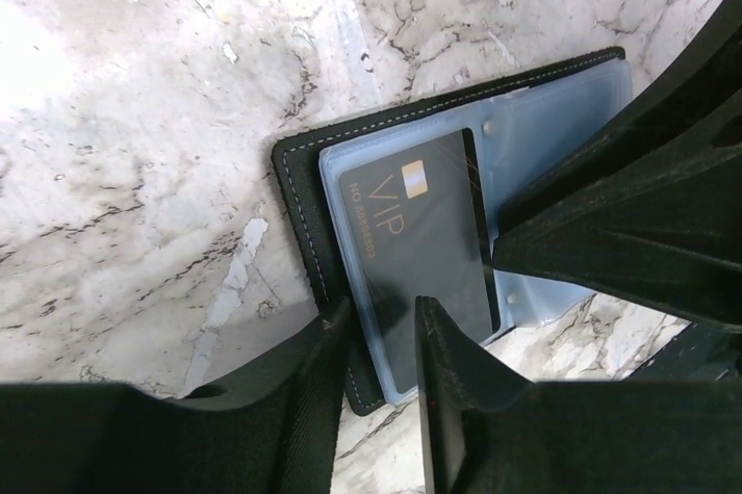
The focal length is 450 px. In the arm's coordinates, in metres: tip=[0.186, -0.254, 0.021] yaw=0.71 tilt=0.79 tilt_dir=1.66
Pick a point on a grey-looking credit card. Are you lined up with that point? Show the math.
Grey-looking credit card: pixel (411, 195)
Going straight down, the gripper lands at: (378, 303)
Gap right in the image ≈ 0.012 m
Gap up in the image ≈ 0.036 m
Image right, in the arm's axes = (cos(yaw), sin(yaw)) = (cos(0.71), sin(0.71)) = (0.758, 0.652)
Image up, in the arm's axes = (-sin(yaw), cos(yaw)) = (-0.652, 0.758)
Move = gap right * image right + gap up * image up = 0.012 * (0.758, 0.652) + 0.036 * (-0.652, 0.758) = (-0.014, 0.035) m
Goal = tip + move = (0.186, -0.254) + (-0.014, 0.035) = (0.172, -0.219) m
Distance to move = sqrt((-0.014)^2 + 0.035^2) = 0.038 m
Lined up (within 0.02 m)? 0.038 >= 0.02, so no
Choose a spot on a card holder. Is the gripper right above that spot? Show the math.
Card holder: pixel (528, 120)
Going straight down, the gripper lands at: (378, 303)
Gap right in the image ≈ 0.062 m
Gap up in the image ≈ 0.060 m
Image right, in the arm's axes = (cos(yaw), sin(yaw)) = (cos(0.71), sin(0.71)) = (0.758, 0.652)
Image up, in the arm's axes = (-sin(yaw), cos(yaw)) = (-0.652, 0.758)
Move = gap right * image right + gap up * image up = 0.062 * (0.758, 0.652) + 0.060 * (-0.652, 0.758) = (0.008, 0.086) m
Goal = tip + move = (0.186, -0.254) + (0.008, 0.086) = (0.194, -0.168) m
Distance to move = sqrt(0.008^2 + 0.086^2) = 0.086 m
Lined up (within 0.02 m)? 0.086 >= 0.02, so no
